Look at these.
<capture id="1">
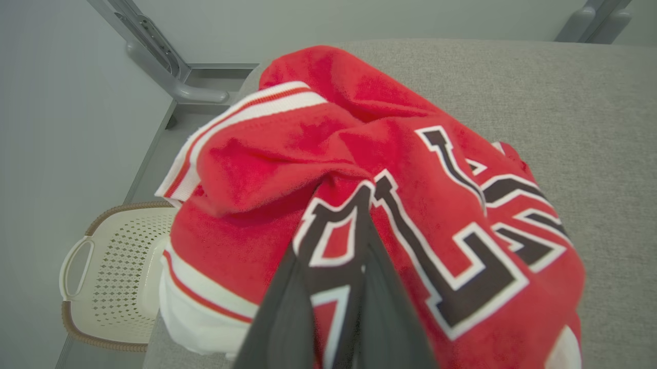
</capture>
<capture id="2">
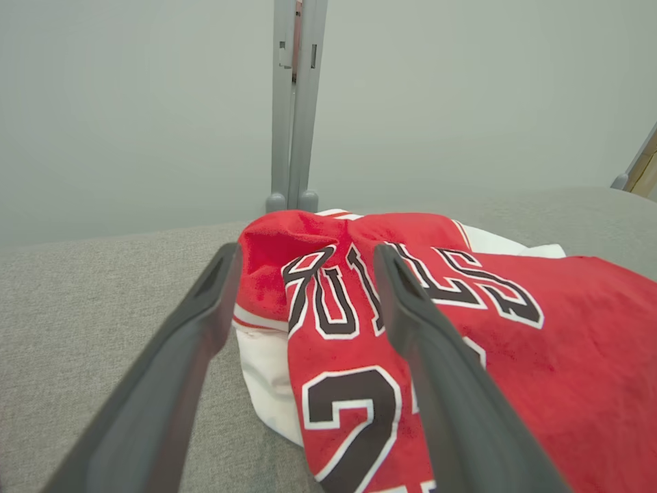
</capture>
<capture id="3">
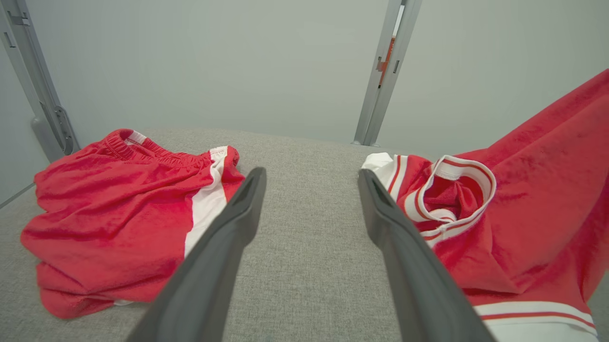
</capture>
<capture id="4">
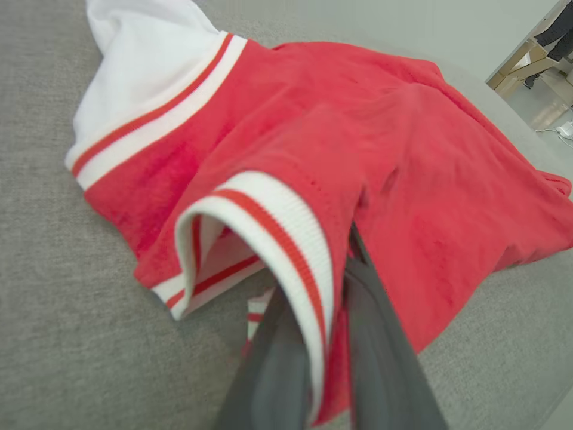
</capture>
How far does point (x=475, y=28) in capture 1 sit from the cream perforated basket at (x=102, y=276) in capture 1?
About 90.5 cm
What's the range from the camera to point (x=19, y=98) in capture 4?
About 13.9 cm
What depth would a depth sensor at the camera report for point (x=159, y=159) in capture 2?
About 52.2 cm
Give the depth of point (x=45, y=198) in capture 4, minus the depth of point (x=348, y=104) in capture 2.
-46.1 cm
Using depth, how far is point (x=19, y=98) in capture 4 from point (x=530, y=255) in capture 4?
About 33.7 cm
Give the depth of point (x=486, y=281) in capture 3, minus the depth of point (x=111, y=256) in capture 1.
-32.0 cm
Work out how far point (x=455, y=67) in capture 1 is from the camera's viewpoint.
About 24.0 cm
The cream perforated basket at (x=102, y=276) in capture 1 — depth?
About 49.0 cm
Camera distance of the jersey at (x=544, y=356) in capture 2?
About 16.1 cm
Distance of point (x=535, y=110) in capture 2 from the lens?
About 73.5 cm
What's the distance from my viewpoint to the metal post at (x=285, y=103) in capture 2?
About 54.3 cm
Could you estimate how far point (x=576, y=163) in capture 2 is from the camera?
About 88.7 cm
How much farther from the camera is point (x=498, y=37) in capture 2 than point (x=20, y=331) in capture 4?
50.1 cm
